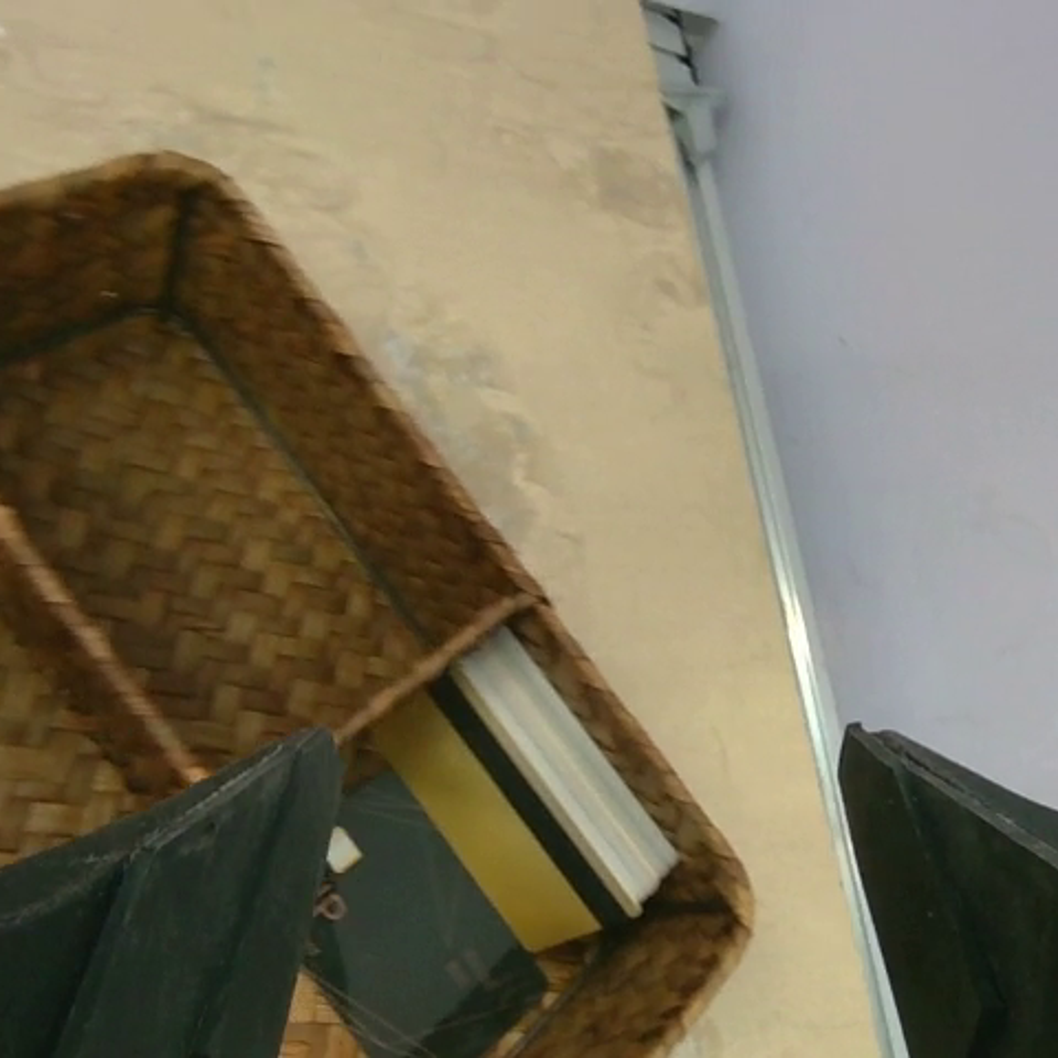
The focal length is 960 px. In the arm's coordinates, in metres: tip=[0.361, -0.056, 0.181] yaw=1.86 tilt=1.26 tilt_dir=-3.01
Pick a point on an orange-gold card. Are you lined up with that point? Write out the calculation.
Orange-gold card: at (486, 827)
Spot straight below the gripper: (345, 898)
Gap right in the image ≈ 0.034 m
Gap up in the image ≈ 0.020 m
Image right, in the arm's axes = (cos(yaw), sin(yaw)) = (cos(1.86), sin(1.86)) = (-0.285, 0.958)
Image up, in the arm's axes = (-sin(yaw), cos(yaw)) = (-0.958, -0.285)
Move = gap right * image right + gap up * image up = 0.034 * (-0.285, 0.958) + 0.020 * (-0.958, -0.285) = (-0.029, 0.027) m
Target = tip + move = (0.361, -0.056) + (-0.029, 0.027) = (0.332, -0.029) m
Length of the move = sqrt((-0.029)^2 + 0.027^2) = 0.040 m
Lined up (within 0.02 m)? 0.040 >= 0.02, so no
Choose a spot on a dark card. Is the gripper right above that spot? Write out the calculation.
Dark card: at (411, 937)
Spot straight below the gripper: (345, 898)
Gap right in the image ≈ 0.020 m
Gap up in the image ≈ -0.009 m
Image right, in the arm's axes = (cos(yaw), sin(yaw)) = (cos(1.86), sin(1.86)) = (-0.285, 0.958)
Image up, in the arm's axes = (-sin(yaw), cos(yaw)) = (-0.958, -0.285)
Move = gap right * image right + gap up * image up = 0.020 * (-0.285, 0.958) + (-0.009) * (-0.958, -0.285) = (0.003, 0.022) m
Target = tip + move = (0.361, -0.056) + (0.003, 0.022) = (0.364, -0.034) m
Length of the move = sqrt(0.003^2 + 0.022^2) = 0.022 m
Lined up (within 0.02 m)? 0.022 >= 0.02, so no
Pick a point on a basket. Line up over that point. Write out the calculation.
Basket: at (294, 355)
Spot straight below the gripper: (345, 898)
Gap right in the image ≈ -0.044 m
Gap up in the image ≈ 0.140 m
Image right, in the arm's axes = (cos(yaw), sin(yaw)) = (cos(1.86), sin(1.86)) = (-0.285, 0.958)
Image up, in the arm's axes = (-sin(yaw), cos(yaw)) = (-0.958, -0.285)
Move = gap right * image right + gap up * image up = -0.044 * (-0.285, 0.958) + 0.140 * (-0.958, -0.285) = (-0.122, -0.082) m
Target = tip + move = (0.361, -0.056) + (-0.122, -0.082) = (0.239, -0.138) m
Length of the move = sqrt((-0.122)^2 + (-0.082)^2) = 0.147 m
Lined up to begin with (within 0.02 m)? 0.147 >= 0.02, so no
